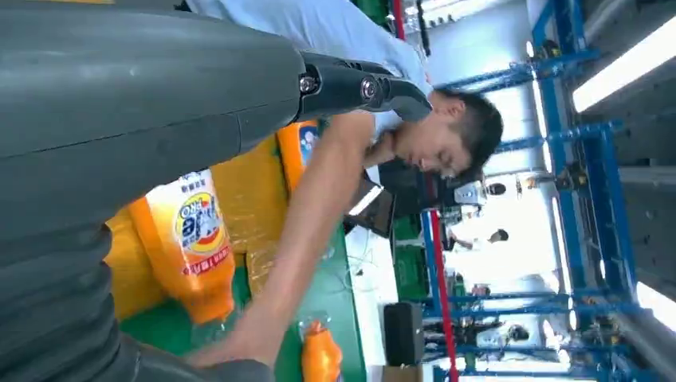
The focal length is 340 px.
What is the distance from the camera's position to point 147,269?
358 mm

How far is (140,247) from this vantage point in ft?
1.161
